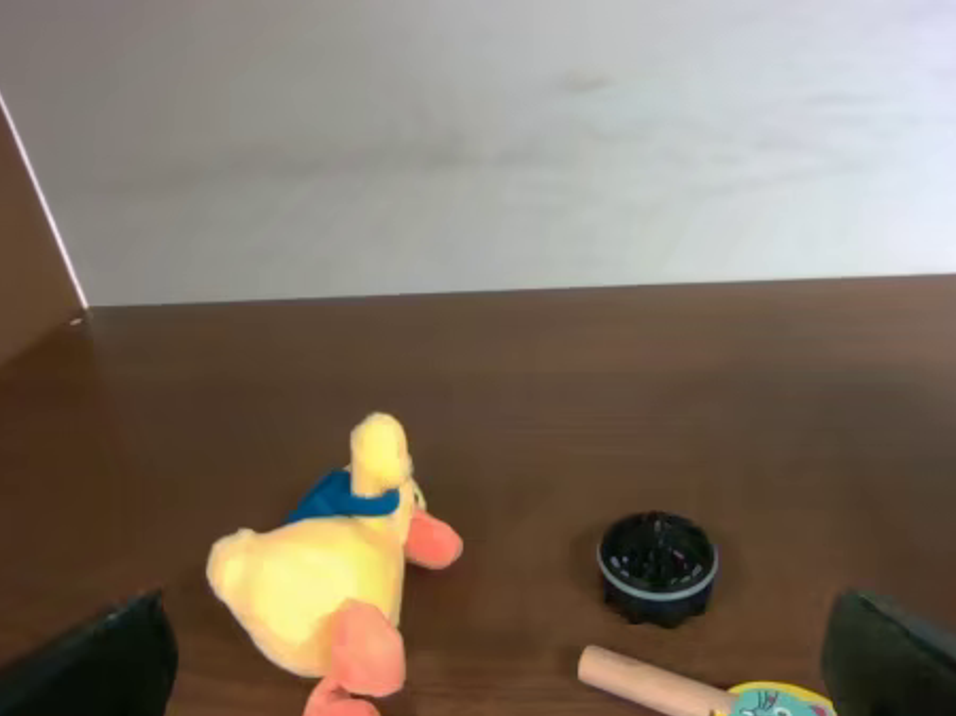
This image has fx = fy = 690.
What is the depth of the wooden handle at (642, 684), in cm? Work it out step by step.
Physical span ~ 5.3 cm
Edges: (581, 663), (715, 710)
Span in pixels = sqrt((715 - 581)**2 + (710 - 663)**2) = 142 px
Depth = focal length * physical span / span in pixels = 690 * 5.3 / 142 = 25.8 cm
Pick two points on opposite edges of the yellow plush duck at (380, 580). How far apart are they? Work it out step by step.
Physical span ~ 10.3 cm
Edges: (258, 645), (459, 539)
Span in pixels = sqrt((459 - 258)**2 + (645 - 539)**2) = 227 px
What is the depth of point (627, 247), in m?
0.600
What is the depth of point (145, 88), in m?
0.593
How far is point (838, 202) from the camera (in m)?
0.556
